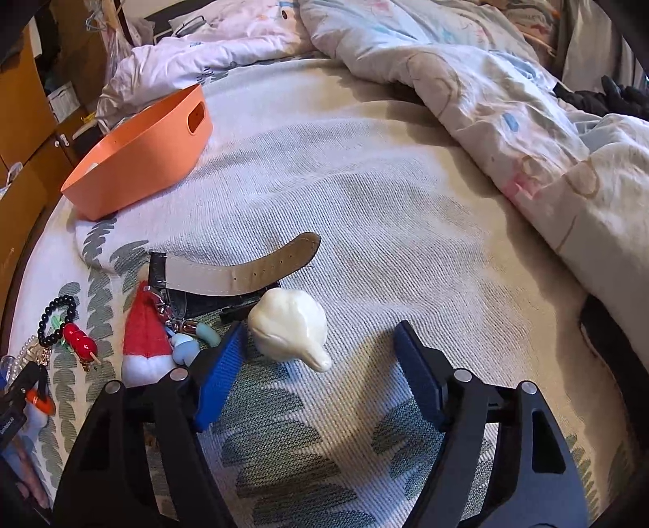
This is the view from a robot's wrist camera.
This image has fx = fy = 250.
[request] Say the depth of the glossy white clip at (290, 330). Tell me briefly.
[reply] It's 0.091 metres away.
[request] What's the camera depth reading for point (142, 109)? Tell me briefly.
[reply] Estimated at 0.473 metres.
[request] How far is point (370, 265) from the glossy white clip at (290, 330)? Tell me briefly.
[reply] That's roughly 0.071 metres.
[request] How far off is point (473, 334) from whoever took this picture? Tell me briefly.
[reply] Somewhere near 0.113 metres.
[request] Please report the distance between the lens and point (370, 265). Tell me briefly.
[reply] 0.144 metres.
